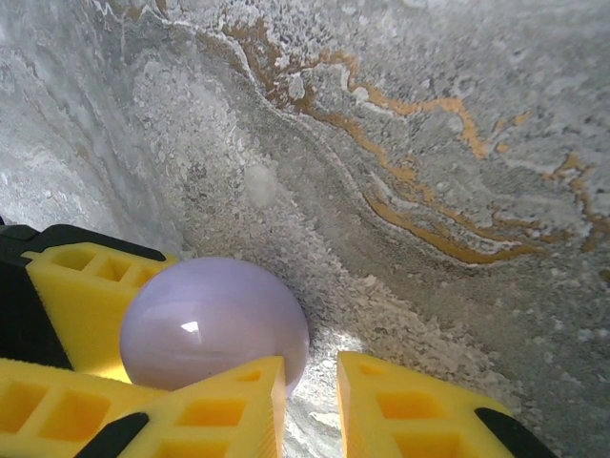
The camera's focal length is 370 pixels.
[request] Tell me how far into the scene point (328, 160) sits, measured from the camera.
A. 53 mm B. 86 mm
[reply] B. 86 mm
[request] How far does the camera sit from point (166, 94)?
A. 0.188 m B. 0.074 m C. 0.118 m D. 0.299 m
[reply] C. 0.118 m
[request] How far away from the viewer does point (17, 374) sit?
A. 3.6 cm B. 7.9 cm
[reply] B. 7.9 cm
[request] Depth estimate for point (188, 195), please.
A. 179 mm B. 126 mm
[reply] B. 126 mm
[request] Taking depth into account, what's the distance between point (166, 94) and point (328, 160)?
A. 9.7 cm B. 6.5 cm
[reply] B. 6.5 cm
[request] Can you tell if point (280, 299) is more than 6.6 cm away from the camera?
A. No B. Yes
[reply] B. Yes
